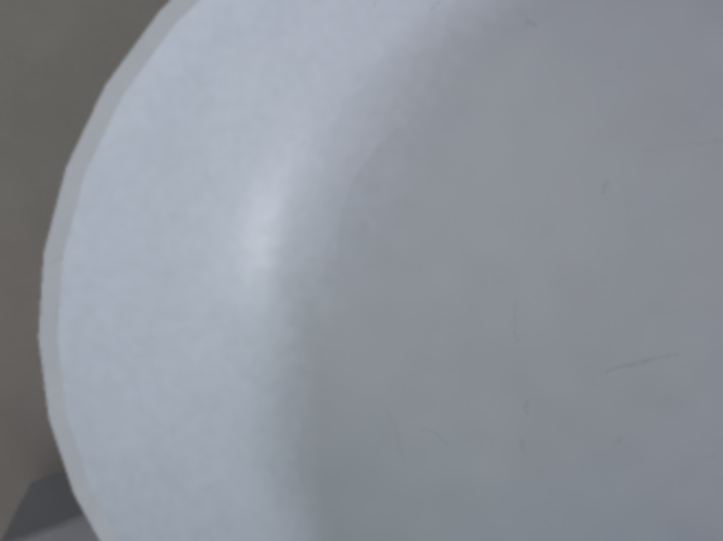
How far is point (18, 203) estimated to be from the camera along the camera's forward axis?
0.218m

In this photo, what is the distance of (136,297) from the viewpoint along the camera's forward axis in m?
0.188

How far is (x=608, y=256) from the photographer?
225 millimetres

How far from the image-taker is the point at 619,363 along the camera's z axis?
0.760 feet

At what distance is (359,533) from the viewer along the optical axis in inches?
8.65

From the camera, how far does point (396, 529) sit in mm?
223

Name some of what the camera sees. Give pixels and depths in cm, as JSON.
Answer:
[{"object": "bowl", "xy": [514, 278], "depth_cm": 22.6}]
